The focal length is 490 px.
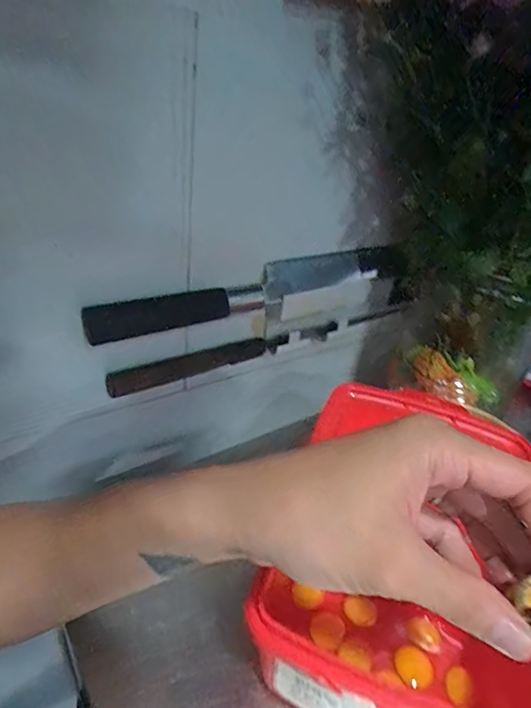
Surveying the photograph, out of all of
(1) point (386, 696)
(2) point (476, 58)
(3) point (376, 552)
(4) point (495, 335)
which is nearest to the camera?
(3) point (376, 552)

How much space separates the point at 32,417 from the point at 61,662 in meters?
0.37

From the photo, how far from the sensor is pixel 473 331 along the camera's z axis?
451mm

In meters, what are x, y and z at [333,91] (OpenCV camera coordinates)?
(0.050, -0.192, 0.361)

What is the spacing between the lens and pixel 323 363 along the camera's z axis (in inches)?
20.63

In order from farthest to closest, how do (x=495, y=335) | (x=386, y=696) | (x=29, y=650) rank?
(x=29, y=650), (x=495, y=335), (x=386, y=696)

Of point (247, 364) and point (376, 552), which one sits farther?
point (247, 364)

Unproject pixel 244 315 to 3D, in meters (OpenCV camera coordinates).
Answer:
(-0.017, -0.032, 0.411)

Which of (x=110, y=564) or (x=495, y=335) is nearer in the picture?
(x=110, y=564)

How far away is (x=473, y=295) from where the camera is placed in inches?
16.84

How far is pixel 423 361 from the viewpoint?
18.20 inches

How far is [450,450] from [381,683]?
0.13 meters

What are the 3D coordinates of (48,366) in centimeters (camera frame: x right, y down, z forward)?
(-15.9, 0.9, 36.0)

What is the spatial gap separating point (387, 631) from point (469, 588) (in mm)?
172

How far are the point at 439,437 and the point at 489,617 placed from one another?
70mm

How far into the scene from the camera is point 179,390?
0.43 metres

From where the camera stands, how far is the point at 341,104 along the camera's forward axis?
1.213ft

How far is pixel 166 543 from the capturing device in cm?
22.3

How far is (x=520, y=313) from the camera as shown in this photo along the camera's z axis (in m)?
0.44

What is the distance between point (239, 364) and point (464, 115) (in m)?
0.29

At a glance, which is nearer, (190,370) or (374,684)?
(374,684)

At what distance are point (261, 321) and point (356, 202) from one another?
13.4cm

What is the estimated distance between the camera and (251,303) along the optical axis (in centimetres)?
40.4
